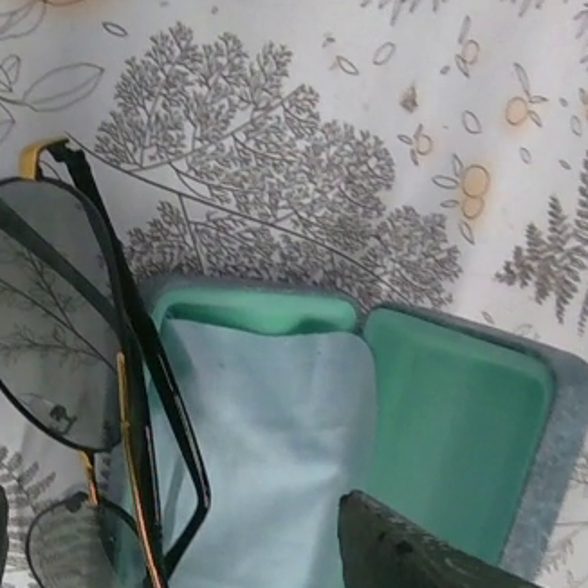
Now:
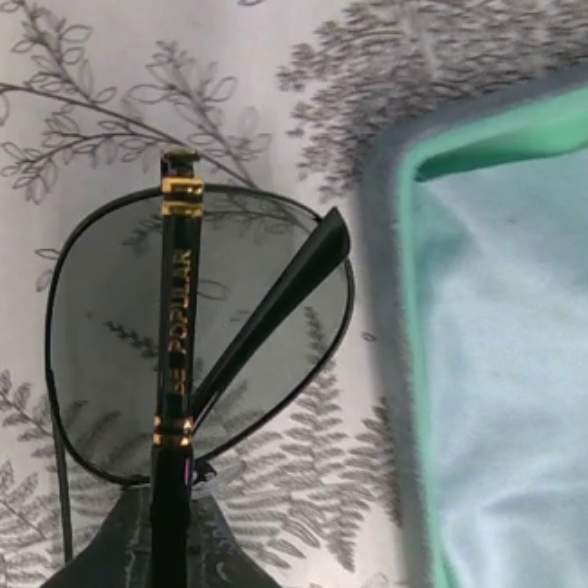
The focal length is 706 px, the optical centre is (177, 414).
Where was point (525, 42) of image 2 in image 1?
[266, 261]
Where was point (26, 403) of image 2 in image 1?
out of view
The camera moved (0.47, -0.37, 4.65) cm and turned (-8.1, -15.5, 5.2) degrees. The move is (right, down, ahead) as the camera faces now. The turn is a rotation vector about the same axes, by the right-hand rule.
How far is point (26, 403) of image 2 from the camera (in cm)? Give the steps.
In image 1: out of view, so can't triangulate
Estimated depth ≈ 15.3 cm
